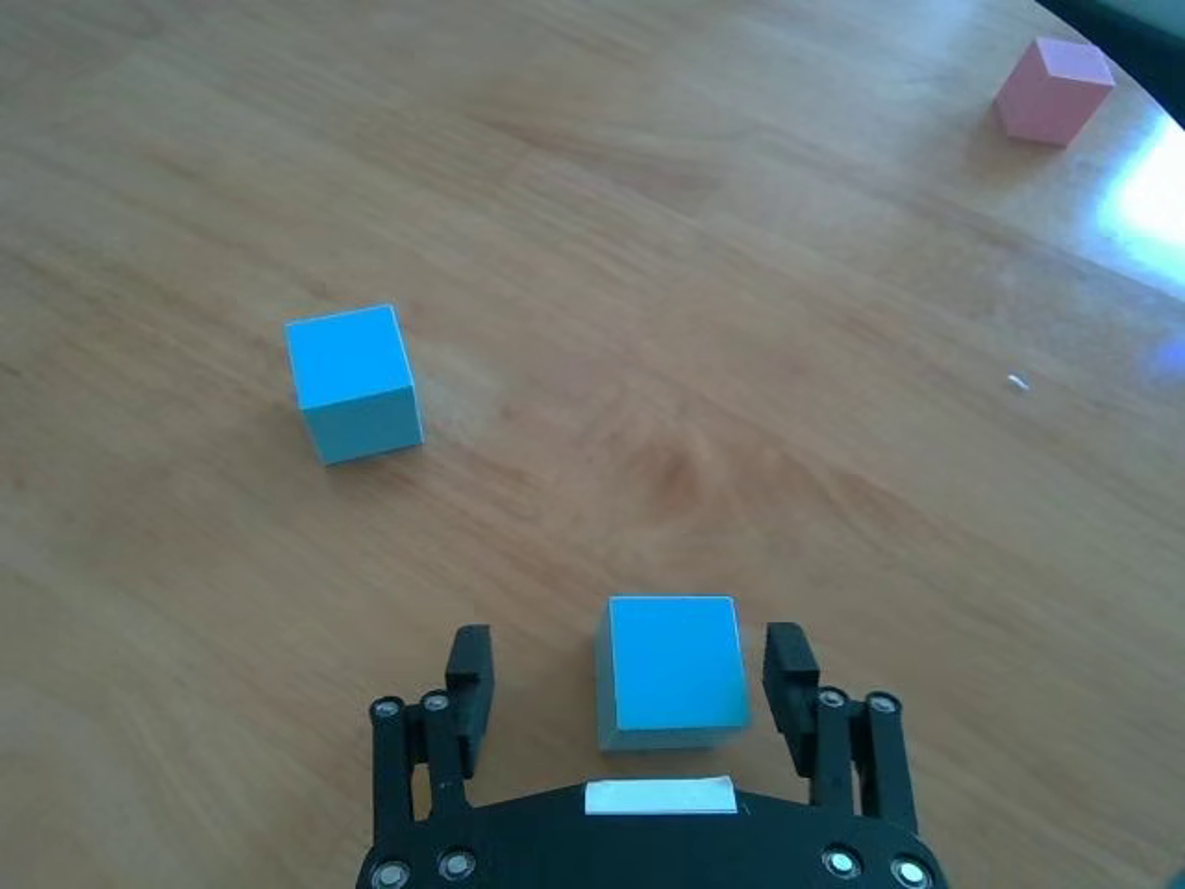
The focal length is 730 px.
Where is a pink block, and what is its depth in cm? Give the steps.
Pixel: (1060, 82)
Edge pixels: (1017, 66), (1089, 117)
Apparent size = sqrt((1089 - 1017)**2 + (117 - 66)**2) = 88 px
Real size ~ 3.9 cm
Distance from the camera = focal length * real size / apparent size = 730 * 3.9 / 88 = 32.4 cm
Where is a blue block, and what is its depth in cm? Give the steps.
Pixel: (352, 371)
Edge pixels: (341, 314), (367, 454)
Apparent size = sqrt((367 - 341)**2 + (454 - 314)**2) = 142 px
Real size ~ 4.0 cm
Distance from the camera = focal length * real size / apparent size = 730 * 4.0 / 142 = 20.6 cm
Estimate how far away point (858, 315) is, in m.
0.265
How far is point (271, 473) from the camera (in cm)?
20.9
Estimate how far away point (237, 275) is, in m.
0.245
